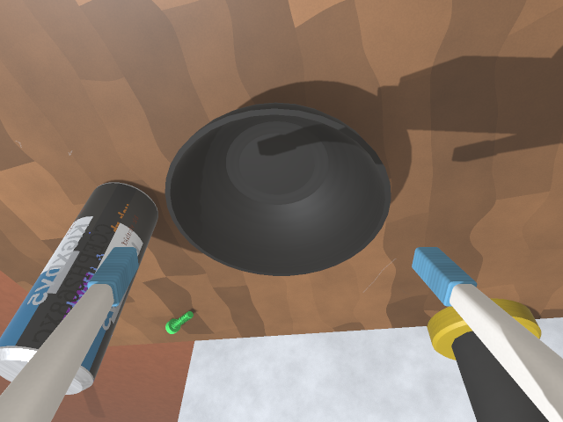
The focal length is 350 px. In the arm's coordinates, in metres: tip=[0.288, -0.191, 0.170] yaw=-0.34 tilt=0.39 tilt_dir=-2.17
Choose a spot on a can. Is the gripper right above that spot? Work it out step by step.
Can: pixel (70, 275)
Where the gripper would land: (281, 127)
Gap right in the picture ≈ -0.113 m
Gap up in the picture ≈ -0.053 m
Picture right, in the arm's axes = (cos(yaw), sin(yaw)) = (cos(-0.34), sin(-0.34)) = (0.943, -0.333)
Picture up, in the arm's axes = (-sin(yaw), cos(yaw)) = (0.333, 0.943)
Move = gap right × picture right + gap up × picture up = -0.113 × (0.943, -0.333) + (-0.053) × (0.333, 0.943) = (-0.124, -0.012) m
Target = tip + move = (0.288, -0.191) + (-0.124, -0.012) = (0.164, -0.203) m
Length of the move = √((-0.124)² + (-0.012)²) = 0.125 m
Lined up (within 0.02 m)? 0.125 ≥ 0.02, so no
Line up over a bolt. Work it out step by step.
Bolt: pixel (176, 323)
Where the gripper would land: (281, 127)
Gap right in the picture ≈ -0.097 m
Gap up in the picture ≈ -0.247 m
Picture right, in the arm's axes = (cos(yaw), sin(yaw)) = (cos(-0.34), sin(-0.34)) = (0.943, -0.333)
Picture up, in the arm's axes = (-sin(yaw), cos(yaw)) = (0.333, 0.943)
Move = gap right × picture right + gap up × picture up = -0.097 × (0.943, -0.333) + (-0.247) × (0.333, 0.943) = (-0.174, -0.201) m
Target = tip + move = (0.288, -0.191) + (-0.174, -0.201) = (0.114, -0.392) m
Length of the move = √((-0.174)² + (-0.201)²) = 0.266 m
Lined up to begin with (within 0.02 m)? 0.266 ≥ 0.02, so no
